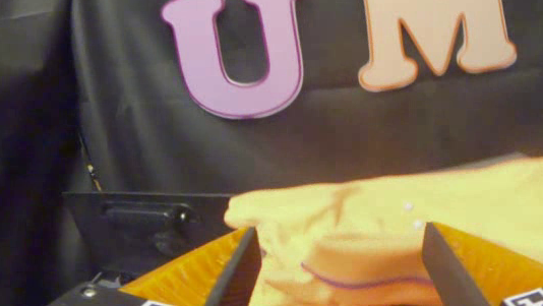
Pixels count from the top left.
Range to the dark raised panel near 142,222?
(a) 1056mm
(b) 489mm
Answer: (b) 489mm
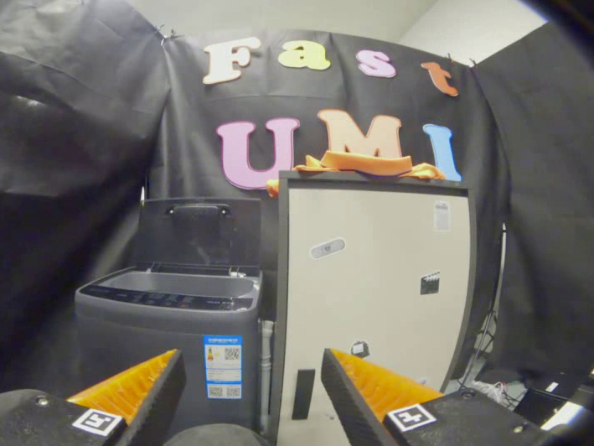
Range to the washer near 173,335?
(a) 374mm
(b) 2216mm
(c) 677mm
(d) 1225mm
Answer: (a) 374mm
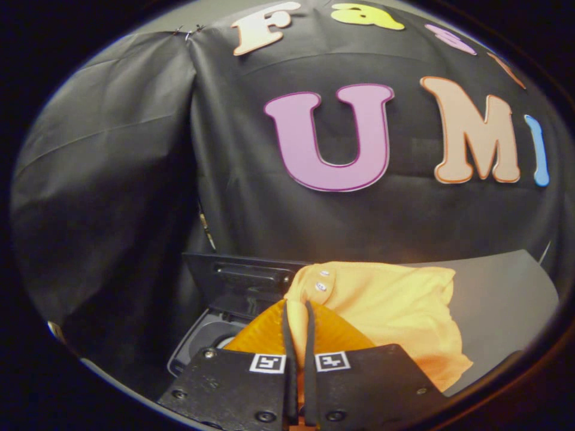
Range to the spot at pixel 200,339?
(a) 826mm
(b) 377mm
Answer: (b) 377mm
